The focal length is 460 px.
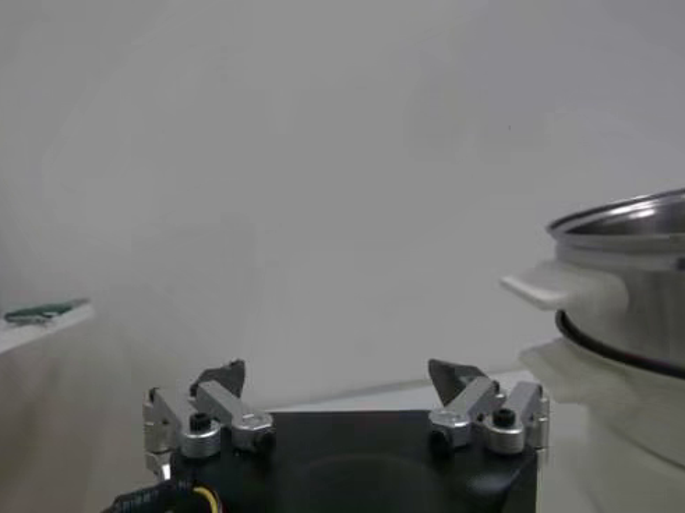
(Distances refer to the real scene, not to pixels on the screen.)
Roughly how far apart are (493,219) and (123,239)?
52.7 cm

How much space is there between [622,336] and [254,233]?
1.567 ft

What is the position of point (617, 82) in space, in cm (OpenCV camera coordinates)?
(34.5, -21.8, 59.6)

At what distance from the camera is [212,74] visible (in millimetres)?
625

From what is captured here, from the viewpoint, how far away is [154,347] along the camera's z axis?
677mm

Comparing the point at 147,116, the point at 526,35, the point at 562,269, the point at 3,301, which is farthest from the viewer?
the point at 3,301

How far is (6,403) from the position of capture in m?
0.71

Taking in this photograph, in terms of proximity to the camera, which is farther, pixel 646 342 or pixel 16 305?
pixel 16 305

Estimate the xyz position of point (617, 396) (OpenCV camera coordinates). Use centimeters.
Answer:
(16.1, 8.2, 27.6)

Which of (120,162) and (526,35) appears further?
(120,162)

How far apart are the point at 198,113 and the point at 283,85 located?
0.13 meters

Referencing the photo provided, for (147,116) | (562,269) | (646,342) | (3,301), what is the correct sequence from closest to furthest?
(646,342) → (562,269) → (147,116) → (3,301)

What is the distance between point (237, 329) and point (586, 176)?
0.52 m

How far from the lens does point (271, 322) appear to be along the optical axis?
0.66m

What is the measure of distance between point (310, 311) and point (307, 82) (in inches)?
12.41

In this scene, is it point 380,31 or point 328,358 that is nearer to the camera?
point 380,31

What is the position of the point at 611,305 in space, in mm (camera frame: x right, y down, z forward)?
(152, 28, 266)

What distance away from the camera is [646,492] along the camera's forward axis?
0.28 metres

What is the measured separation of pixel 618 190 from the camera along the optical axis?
24.08 inches

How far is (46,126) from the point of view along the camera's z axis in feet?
2.12

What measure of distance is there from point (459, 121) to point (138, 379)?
599mm

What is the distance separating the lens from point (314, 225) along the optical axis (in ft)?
2.10

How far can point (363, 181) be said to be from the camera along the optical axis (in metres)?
0.63
